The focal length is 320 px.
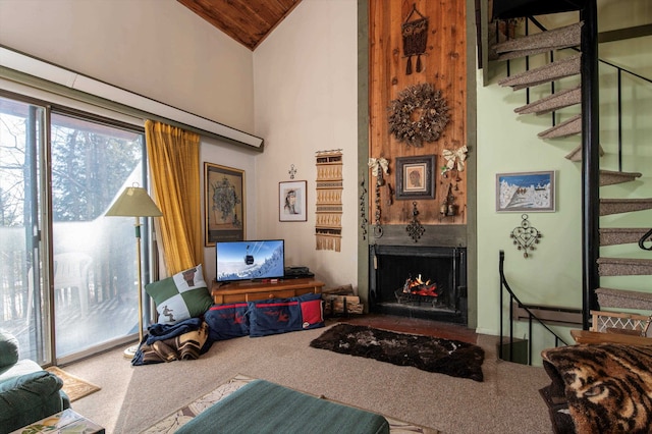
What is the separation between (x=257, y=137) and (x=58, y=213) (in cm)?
268

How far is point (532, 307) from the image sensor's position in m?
3.24

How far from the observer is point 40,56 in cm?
252

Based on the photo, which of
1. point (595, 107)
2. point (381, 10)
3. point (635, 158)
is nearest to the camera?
point (595, 107)

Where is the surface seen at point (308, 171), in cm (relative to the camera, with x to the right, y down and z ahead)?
(-25, -65, 453)

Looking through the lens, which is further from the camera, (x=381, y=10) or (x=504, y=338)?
(x=381, y=10)

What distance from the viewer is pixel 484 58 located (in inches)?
117

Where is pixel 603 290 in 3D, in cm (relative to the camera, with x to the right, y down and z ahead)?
(197, 52, 226)

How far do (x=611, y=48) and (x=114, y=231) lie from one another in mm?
5106

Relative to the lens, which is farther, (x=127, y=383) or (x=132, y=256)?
(x=132, y=256)

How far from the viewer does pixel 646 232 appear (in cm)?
216

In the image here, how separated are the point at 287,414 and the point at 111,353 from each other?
8.05 feet

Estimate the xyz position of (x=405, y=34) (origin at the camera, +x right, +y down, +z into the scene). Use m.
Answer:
(0.98, -2.24, 3.89)

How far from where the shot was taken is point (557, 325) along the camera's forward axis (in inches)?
125

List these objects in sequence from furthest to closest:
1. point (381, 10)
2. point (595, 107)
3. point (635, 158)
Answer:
point (381, 10), point (635, 158), point (595, 107)

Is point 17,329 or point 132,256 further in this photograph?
point 132,256

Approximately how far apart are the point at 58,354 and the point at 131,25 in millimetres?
3123

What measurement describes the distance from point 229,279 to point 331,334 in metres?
1.35

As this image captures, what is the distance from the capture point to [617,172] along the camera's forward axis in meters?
2.38

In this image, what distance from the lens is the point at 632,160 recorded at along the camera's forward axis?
2.90 m

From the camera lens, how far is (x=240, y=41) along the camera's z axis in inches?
184

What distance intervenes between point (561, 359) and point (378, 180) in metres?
2.95

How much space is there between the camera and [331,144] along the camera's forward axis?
171 inches
